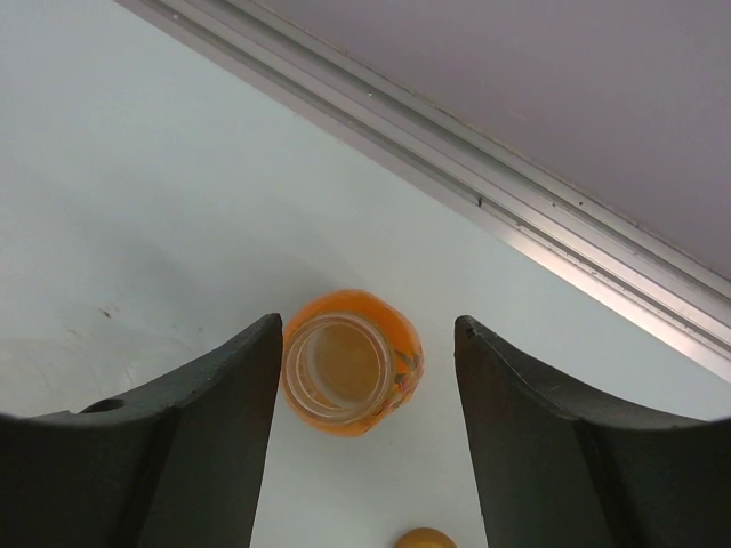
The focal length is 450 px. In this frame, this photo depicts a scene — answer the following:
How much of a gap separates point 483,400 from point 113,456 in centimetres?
8.3

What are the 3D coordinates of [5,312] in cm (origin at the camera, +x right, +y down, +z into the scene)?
(-22.8, 2.2, 27.5)

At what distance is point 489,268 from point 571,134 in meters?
0.105

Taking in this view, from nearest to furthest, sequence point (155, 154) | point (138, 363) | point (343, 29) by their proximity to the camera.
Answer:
point (138, 363) → point (155, 154) → point (343, 29)

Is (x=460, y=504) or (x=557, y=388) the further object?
(x=460, y=504)

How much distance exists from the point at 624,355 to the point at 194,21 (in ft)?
1.194

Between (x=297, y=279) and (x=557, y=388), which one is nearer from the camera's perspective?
(x=557, y=388)

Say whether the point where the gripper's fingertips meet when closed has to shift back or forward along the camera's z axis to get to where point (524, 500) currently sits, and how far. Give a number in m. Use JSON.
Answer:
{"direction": "back", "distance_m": 0.068}

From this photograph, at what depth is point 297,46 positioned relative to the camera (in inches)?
12.48

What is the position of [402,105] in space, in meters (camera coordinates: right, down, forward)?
(0.022, -0.118, 0.307)

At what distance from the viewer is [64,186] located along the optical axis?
0.286m

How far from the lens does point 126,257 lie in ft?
0.909

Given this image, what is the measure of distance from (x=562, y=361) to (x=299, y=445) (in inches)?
6.24

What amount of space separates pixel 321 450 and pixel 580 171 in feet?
0.790

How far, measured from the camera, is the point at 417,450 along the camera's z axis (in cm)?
25.1

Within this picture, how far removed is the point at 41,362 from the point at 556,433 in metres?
0.307

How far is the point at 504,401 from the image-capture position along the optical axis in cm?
9.4

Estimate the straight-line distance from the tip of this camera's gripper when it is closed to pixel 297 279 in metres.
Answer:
0.128

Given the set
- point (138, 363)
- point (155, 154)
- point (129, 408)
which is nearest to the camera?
point (129, 408)

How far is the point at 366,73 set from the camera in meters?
0.313

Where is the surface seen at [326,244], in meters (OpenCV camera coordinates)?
(-0.027, -0.019, 0.272)

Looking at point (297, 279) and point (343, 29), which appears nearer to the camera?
point (297, 279)

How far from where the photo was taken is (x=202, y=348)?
0.266m

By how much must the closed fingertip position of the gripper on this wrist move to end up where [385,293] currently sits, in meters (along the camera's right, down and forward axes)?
(0.010, -0.007, 0.116)

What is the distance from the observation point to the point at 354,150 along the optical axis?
11.12 inches

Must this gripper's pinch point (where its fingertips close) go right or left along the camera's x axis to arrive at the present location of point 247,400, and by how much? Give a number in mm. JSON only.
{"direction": "left", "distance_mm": 29}

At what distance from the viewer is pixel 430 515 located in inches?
9.69
